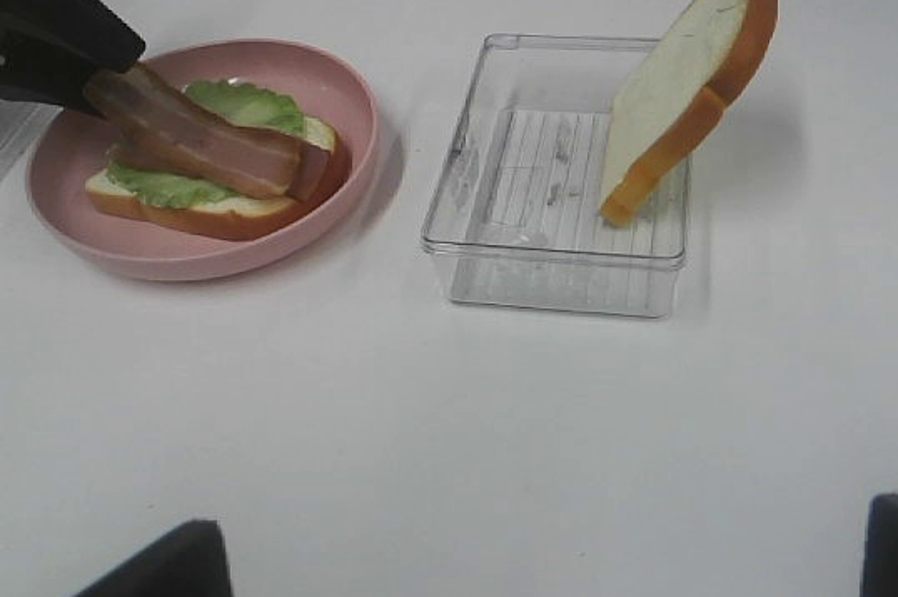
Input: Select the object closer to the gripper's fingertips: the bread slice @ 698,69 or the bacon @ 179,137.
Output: the bread slice
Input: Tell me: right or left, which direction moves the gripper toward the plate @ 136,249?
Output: left
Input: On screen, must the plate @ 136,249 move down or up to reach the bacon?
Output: up
